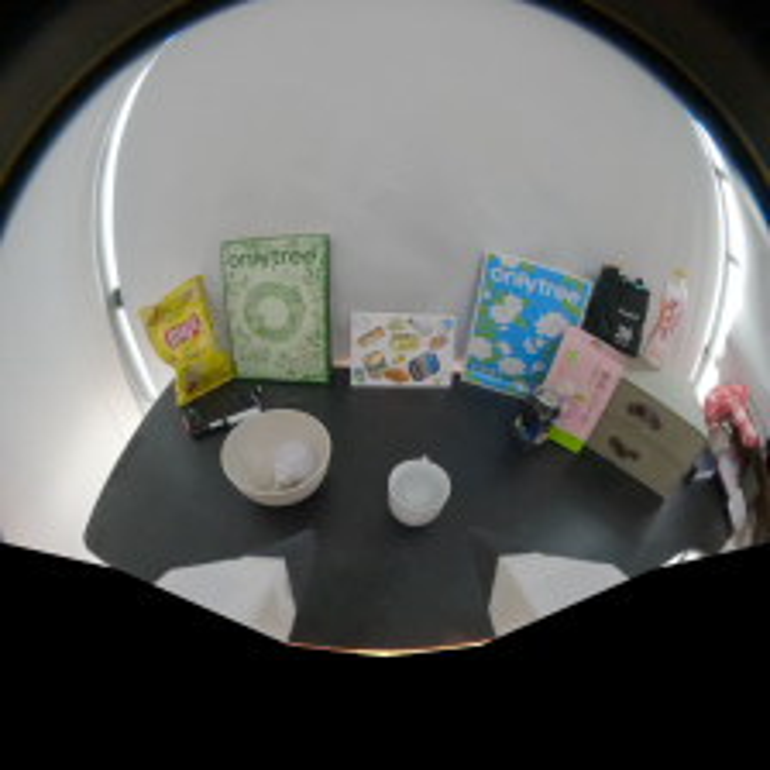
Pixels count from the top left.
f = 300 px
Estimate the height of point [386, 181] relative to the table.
15.3 in
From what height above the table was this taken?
14.2 in
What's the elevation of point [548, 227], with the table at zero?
14.0 in
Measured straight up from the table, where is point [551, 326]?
7.0 in
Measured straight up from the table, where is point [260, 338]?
3.9 in
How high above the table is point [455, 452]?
0.0 in
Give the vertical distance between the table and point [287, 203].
13.8 in
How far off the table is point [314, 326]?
4.9 in
